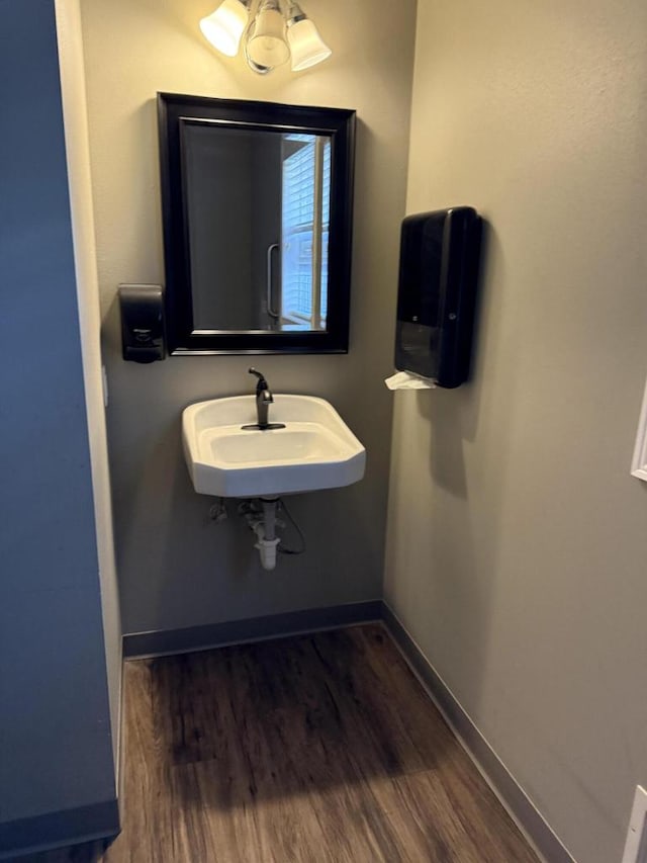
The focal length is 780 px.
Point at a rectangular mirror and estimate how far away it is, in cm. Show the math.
Position in the image: (255, 225)
Edges: (247, 101), (265, 352)
Span in pixels = √((265 - 247)² + (352 - 101)²) = 252 px
Real span ≈ 73.4 cm
Depth = focal length × real span / span in pixels = 780 × 73.4 / 252 = 227.2 cm
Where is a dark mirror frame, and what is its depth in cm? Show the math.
Position in the image: (180, 233)
Edges: (251, 101), (257, 352)
Span in pixels = √((257 - 251)² + (352 - 101)²) = 251 px
Real span ≈ 72.6 cm
Depth = focal length × real span / span in pixels = 780 × 72.6 / 251 = 225.6 cm
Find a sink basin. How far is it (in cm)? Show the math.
Position in the image: (269, 448)
Edges: (184, 444), (364, 450)
Span in pixels = √((364 - 184)² + (450 - 444)²) = 180 px
Real span ≈ 52.4 cm
Depth = focal length × real span / span in pixels = 780 × 52.4 / 180 = 227.1 cm
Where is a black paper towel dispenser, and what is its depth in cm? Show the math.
Position in the image: (438, 293)
Edges: (438, 384), (444, 210)
Span in pixels = √((444 - 438)² + (384 - 210)²) = 174 px
Real span ≈ 45.4 cm
Depth = focal length × real span / span in pixels = 780 × 45.4 / 174 = 203.5 cm
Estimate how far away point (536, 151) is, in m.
1.774
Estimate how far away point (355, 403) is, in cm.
250.3
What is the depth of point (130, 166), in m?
2.153
